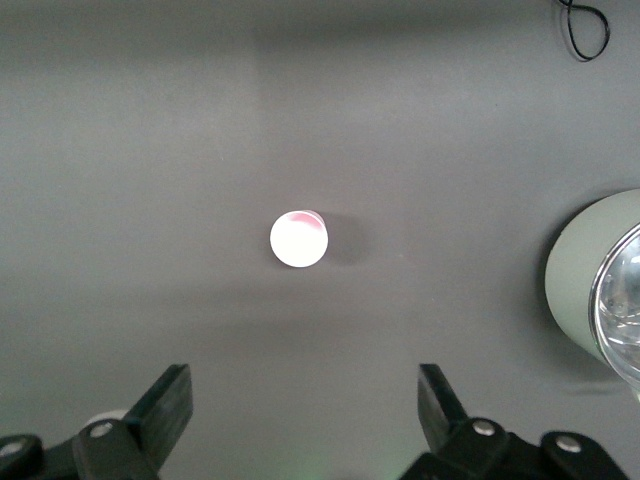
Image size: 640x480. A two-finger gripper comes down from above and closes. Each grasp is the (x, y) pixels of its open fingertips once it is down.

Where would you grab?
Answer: [[277, 216], [326, 254]]

